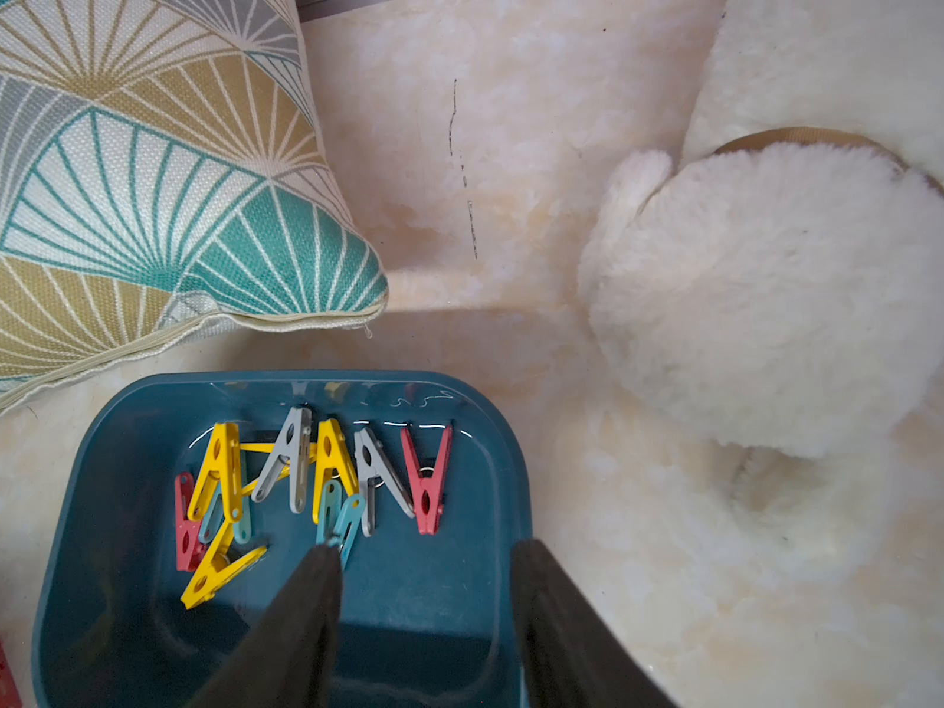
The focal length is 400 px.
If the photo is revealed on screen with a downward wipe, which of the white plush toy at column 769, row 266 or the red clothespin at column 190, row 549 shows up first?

The white plush toy

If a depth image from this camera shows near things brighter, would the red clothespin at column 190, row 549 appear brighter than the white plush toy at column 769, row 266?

No

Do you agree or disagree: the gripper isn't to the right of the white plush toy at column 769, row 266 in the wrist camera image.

Agree

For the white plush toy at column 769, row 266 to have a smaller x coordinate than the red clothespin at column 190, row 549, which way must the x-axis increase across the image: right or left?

Left

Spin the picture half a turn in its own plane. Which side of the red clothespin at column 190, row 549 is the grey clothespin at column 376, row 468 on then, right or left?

Left

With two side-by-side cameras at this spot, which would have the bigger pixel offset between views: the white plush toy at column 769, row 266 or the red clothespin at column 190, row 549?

The white plush toy

